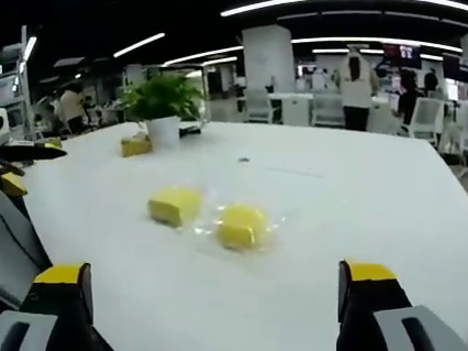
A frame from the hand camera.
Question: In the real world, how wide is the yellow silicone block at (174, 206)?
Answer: Around 9.9 centimetres.

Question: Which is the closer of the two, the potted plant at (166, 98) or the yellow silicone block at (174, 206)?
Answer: The yellow silicone block.

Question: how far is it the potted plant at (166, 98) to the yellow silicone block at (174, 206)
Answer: Around 62.3 centimetres.

